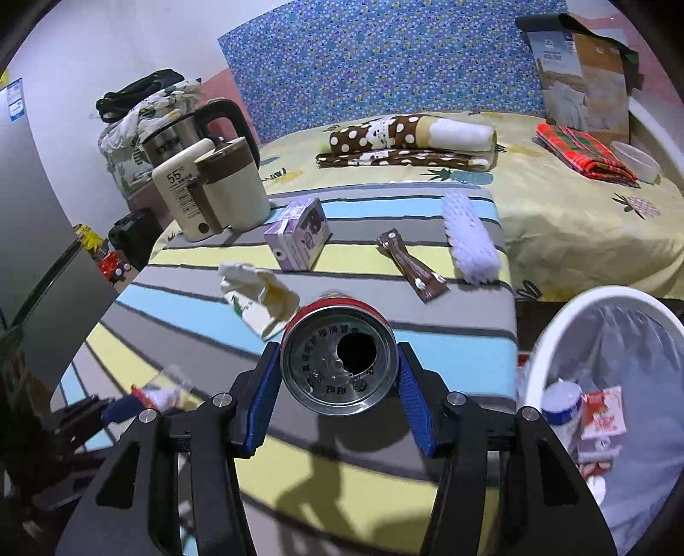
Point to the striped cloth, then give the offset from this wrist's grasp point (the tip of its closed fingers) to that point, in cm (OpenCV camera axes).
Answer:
[449, 355], offset (7.7, 1.2, 3.3)

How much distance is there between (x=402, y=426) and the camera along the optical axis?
13.8 cm

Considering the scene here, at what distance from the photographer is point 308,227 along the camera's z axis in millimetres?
266

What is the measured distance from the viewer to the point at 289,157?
0.96 m

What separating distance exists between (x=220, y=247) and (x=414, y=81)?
48.13 inches

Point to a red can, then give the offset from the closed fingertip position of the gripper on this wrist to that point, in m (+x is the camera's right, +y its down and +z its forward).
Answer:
(340, 353), offset (0.002, -0.006, -0.016)

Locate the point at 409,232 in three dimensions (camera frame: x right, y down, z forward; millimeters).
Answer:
(82, -56, 276)

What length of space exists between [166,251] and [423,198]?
0.48 metres

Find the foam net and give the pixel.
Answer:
[468, 235]

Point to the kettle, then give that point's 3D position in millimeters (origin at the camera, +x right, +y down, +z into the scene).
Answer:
(193, 124), at (-237, -267, 335)

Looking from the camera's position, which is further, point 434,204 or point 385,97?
point 385,97

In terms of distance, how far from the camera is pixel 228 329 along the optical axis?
239 millimetres

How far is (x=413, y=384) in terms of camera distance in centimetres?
8.8

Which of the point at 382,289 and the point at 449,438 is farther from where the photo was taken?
the point at 382,289

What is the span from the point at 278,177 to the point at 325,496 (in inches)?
33.33

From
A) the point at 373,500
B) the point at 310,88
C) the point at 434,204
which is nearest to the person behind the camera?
the point at 373,500

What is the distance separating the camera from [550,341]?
0.13 meters

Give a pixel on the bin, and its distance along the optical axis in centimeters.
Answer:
(552, 325), 14.0 centimeters

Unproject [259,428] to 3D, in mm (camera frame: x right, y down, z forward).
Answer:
(-24, 47, 74)

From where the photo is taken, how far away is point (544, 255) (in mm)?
371

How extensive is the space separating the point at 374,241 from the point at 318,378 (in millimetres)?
196

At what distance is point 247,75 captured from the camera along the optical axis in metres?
1.11

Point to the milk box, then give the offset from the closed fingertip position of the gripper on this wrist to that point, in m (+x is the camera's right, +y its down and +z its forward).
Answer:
(297, 240), offset (-0.036, -0.078, 0.120)
